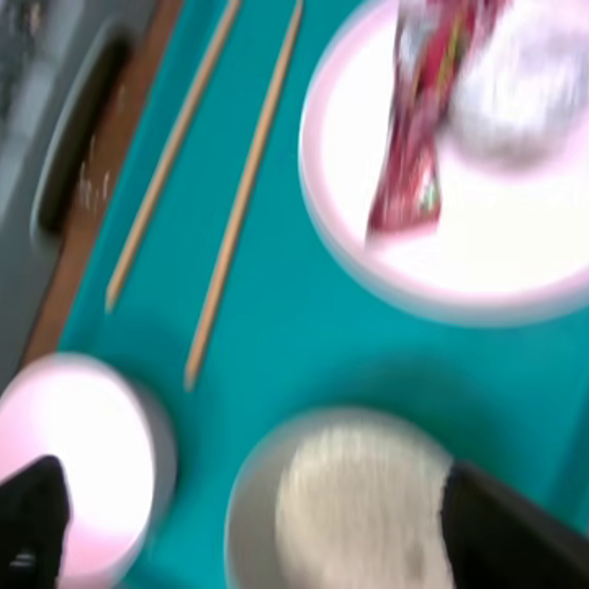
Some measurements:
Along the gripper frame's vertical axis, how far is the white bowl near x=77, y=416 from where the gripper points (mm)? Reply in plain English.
For the arm to point straight at the white bowl near x=77, y=416, its up/down shift in the gripper's own frame is 133 millimetres down.
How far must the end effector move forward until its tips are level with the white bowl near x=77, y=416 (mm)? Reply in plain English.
Along where the gripper points, the separation between its tips and the white bowl near x=77, y=416 is 192 millimetres.
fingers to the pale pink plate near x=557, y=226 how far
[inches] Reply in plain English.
The separation between the fingertips and the pale pink plate near x=557, y=226 measures 8.8 inches.
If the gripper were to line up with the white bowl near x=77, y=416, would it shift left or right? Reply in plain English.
In this image, the white bowl near x=77, y=416 sits on the gripper's left.
